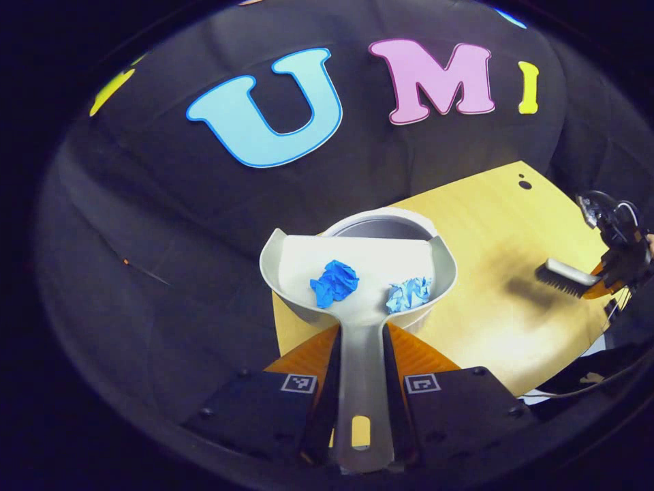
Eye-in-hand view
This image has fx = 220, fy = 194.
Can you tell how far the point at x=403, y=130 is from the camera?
459 mm.
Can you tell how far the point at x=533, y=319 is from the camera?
261 mm.
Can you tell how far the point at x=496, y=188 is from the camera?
534 mm.
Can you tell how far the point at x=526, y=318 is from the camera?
272 mm.
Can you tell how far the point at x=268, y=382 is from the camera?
69 mm.
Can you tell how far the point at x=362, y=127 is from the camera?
439 mm.
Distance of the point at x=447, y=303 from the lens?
380 mm.
